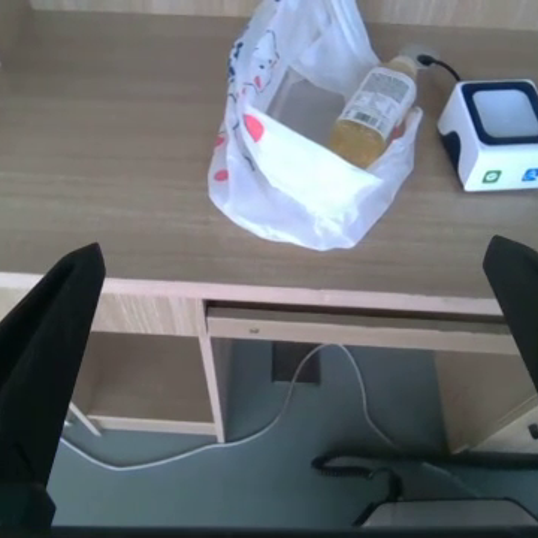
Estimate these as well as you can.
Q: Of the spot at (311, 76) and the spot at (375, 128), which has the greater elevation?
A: The spot at (375, 128).
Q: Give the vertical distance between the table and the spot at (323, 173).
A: Around 92 mm.
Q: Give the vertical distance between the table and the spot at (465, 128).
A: Around 55 mm.
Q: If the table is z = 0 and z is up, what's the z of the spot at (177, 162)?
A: Around 0 mm.
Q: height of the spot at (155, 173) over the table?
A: Around 0 mm.
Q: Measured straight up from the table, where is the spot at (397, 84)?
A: Around 64 mm.
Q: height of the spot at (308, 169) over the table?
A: Around 91 mm.
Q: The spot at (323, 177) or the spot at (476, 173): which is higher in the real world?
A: The spot at (323, 177).
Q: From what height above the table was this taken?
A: Around 406 mm.
